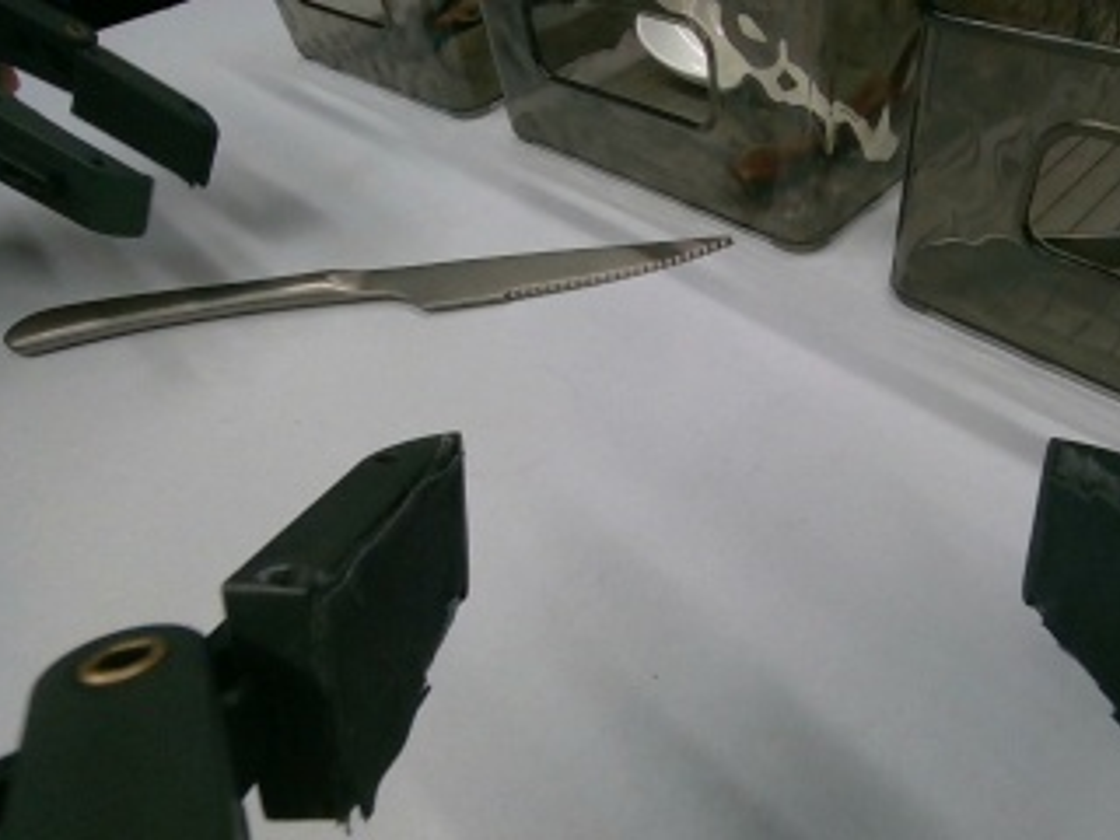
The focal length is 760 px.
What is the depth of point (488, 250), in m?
0.252
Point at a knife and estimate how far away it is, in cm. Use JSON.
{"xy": [463, 285], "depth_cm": 23.7}
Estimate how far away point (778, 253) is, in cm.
23.3
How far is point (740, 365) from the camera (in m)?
0.202
